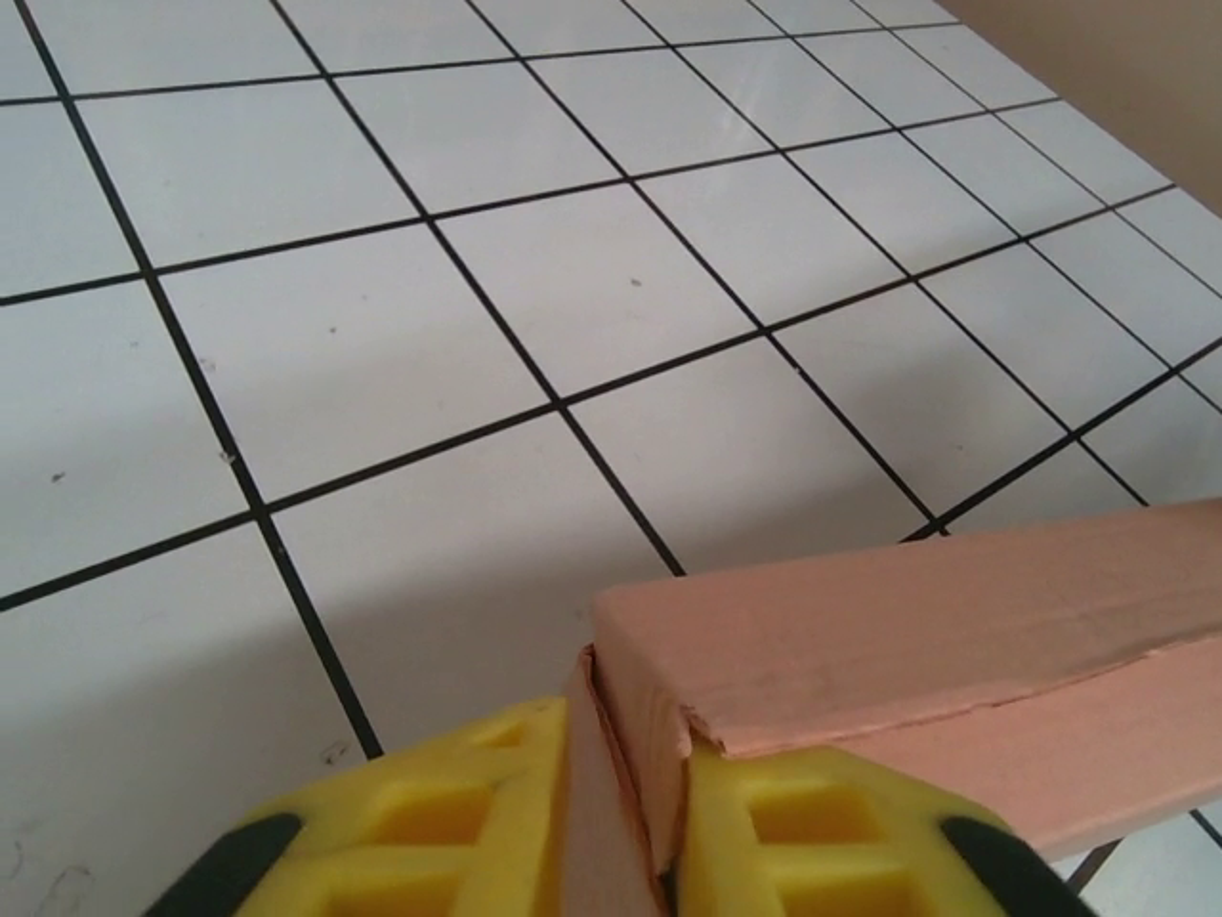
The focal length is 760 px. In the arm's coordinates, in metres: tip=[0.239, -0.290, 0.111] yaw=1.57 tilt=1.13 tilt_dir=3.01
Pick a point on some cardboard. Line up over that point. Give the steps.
Cardboard: pixel (999, 663)
Where the gripper would land: (618, 738)
Error right in the image ≈ 0.051 m
Error up in the image ≈ 0.010 m
Image right, in the arm's axes = (cos(yaw), sin(yaw)) = (cos(1.57), sin(1.57)) = (0.001, 1.000)
Image up, in the arm's axes = (-sin(yaw), cos(yaw)) = (-1.000, 0.001)
Move = error right * image right + error up * image up = 0.051 * (0.001, 1.000) + 0.010 * (-1.000, 0.001) = (-0.010, 0.051) m
Goal = tip + move = (0.239, -0.290) + (-0.010, 0.051) = (0.229, -0.239) m
Length of the move = sqrt((-0.010)^2 + 0.051^2) = 0.052 m
Already lined up (within 0.02 m)? 0.052 >= 0.02, so no
